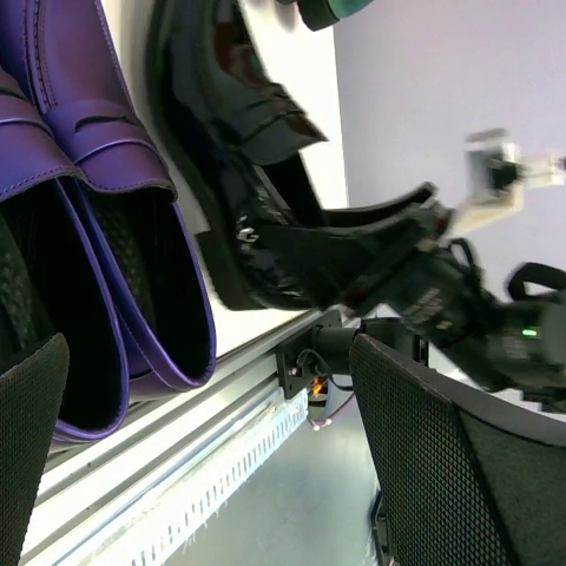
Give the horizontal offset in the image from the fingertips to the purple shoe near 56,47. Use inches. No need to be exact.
Probably 3in left.
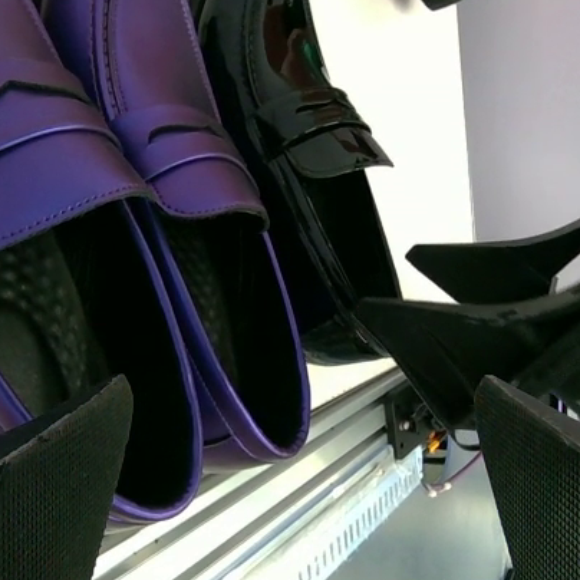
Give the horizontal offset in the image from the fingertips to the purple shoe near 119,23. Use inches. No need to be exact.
Probably 3in left.
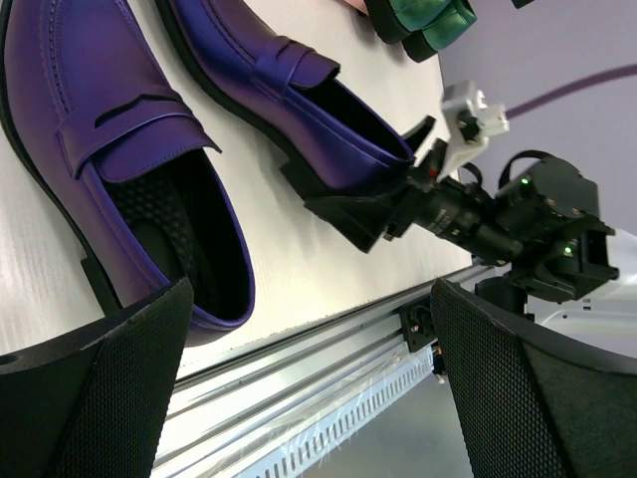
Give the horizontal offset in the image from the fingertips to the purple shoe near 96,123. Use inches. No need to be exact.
Probably 5in left.
